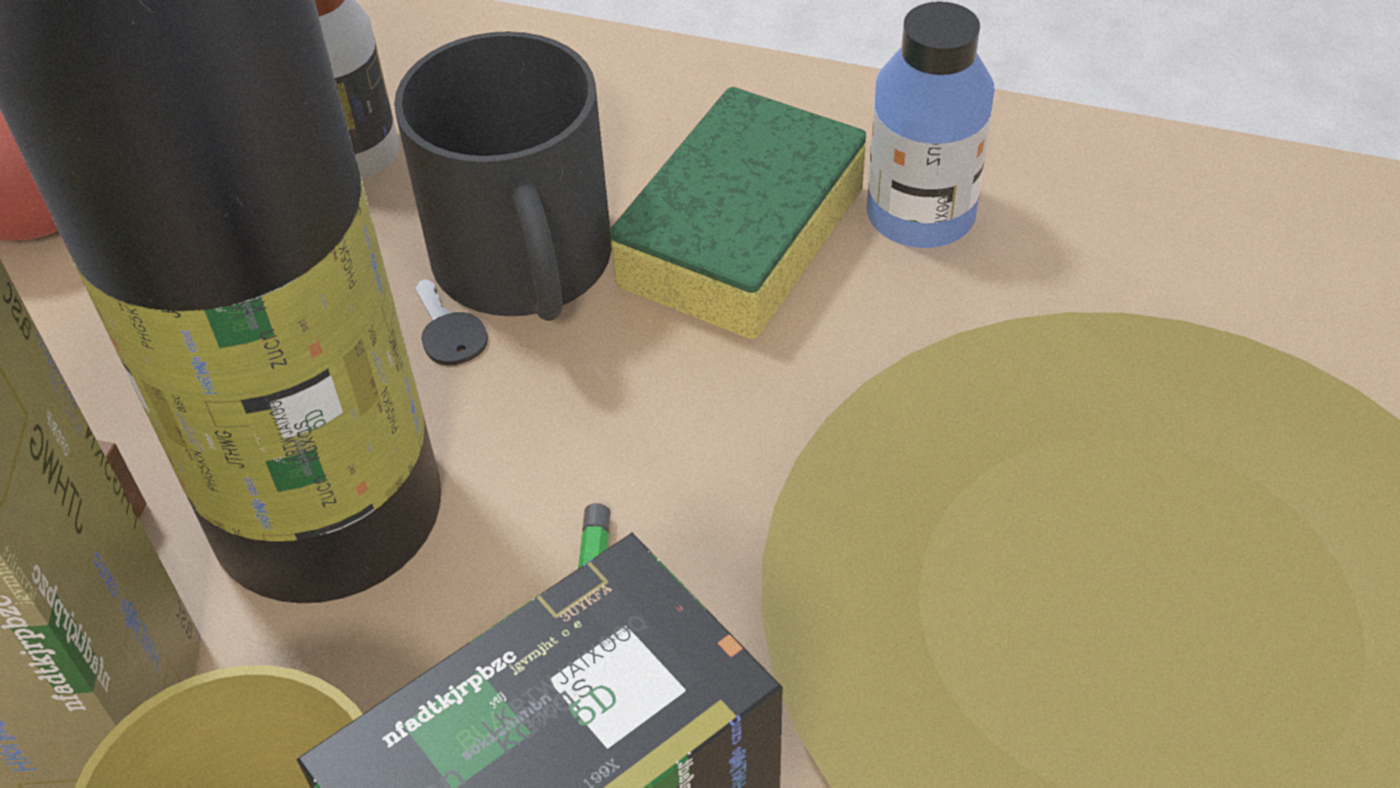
3D dist the surface at <1212, 470> to the mug located at <513, 190>: 28.4 centimetres
camera depth of the key located at <449, 331>: 63.8 centimetres
the mug located at <513, 190> distance from viewpoint: 58.8 centimetres
estimated depth of the sponge located at <739, 211>: 63.4 centimetres
closest between the bottle located at <930, 129> and the surface at <251, 503>: the surface at <251, 503>
nearer the camera, the surface at <99, 733> or the surface at <1212, 470>: the surface at <99, 733>
the surface at <26, 45> depth from viewpoint: 37.9 centimetres
